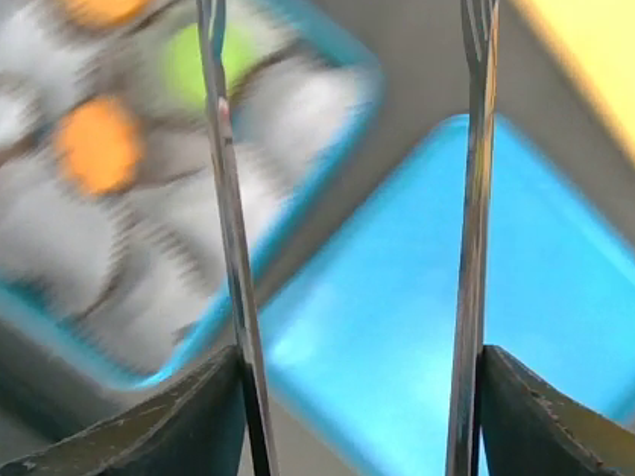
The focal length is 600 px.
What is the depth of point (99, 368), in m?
0.278
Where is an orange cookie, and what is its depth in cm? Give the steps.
Location: (96, 139)
Endpoints: (80, 107), (120, 187)
Size in the image = √((120 - 80)² + (187 - 107)²) = 89 px
Actual size ≈ 4.3 cm
Depth = focal length · actual size / size in the image = 600 · 4.3 / 89 = 29.0 cm
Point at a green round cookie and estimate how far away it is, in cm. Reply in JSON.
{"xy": [181, 55], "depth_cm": 29.3}
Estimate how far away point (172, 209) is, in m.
0.291
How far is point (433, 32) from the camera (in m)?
0.322
